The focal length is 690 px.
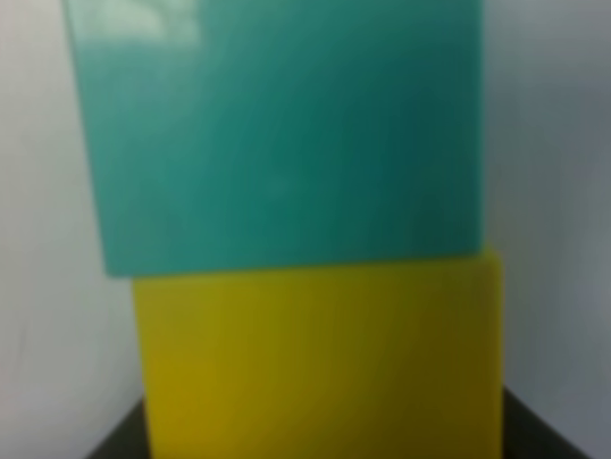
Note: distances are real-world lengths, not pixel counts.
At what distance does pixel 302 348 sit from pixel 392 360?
10 mm

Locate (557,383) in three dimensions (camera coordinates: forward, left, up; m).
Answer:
(0.105, -0.037, -0.023)

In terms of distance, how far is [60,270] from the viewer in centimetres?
10.7

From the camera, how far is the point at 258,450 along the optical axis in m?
0.08

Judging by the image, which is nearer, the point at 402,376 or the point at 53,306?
the point at 402,376

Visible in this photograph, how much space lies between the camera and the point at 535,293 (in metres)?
0.11

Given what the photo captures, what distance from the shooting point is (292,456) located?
0.08 meters

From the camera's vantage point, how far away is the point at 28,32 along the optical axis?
0.10 metres

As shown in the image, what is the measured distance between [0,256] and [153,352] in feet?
0.14

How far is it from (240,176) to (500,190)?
0.167ft

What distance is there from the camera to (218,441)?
0.08m

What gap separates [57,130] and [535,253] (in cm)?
7.5

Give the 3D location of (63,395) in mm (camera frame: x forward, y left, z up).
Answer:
(103, 36, -25)

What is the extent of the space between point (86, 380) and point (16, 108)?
45 mm

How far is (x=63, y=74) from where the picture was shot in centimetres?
9.9

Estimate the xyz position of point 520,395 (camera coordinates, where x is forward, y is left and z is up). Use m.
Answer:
(0.118, -0.036, -0.028)

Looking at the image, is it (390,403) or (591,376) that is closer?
(390,403)

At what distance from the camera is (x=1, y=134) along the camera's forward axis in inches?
3.96

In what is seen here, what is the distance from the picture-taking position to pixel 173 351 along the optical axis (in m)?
0.08

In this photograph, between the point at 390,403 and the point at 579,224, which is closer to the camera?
the point at 390,403
